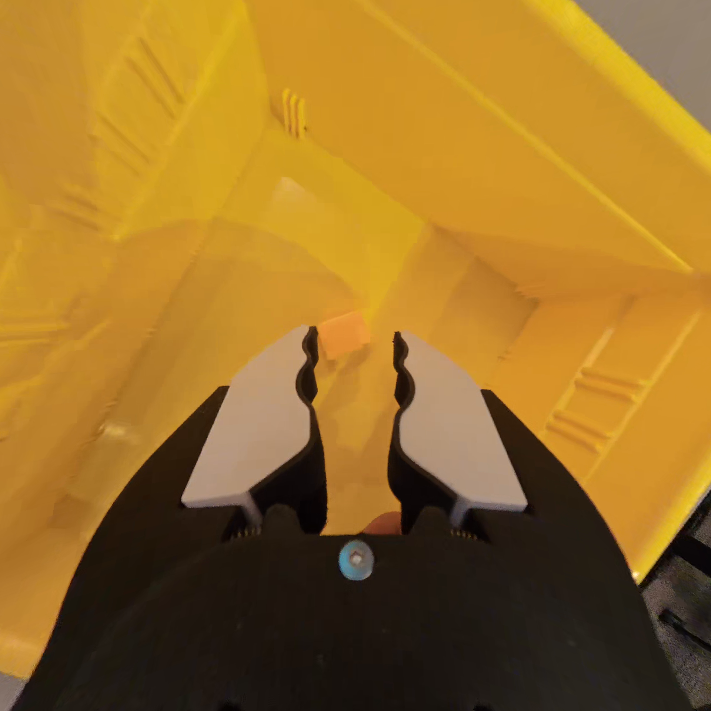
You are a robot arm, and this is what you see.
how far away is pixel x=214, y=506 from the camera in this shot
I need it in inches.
2.4 inches

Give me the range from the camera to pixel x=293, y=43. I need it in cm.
10.8 centimeters

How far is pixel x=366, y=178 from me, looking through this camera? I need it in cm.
16.1 centimeters

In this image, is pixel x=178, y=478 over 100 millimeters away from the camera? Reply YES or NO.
NO

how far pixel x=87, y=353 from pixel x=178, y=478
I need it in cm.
10.0 centimeters

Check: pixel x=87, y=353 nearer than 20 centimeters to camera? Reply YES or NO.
YES

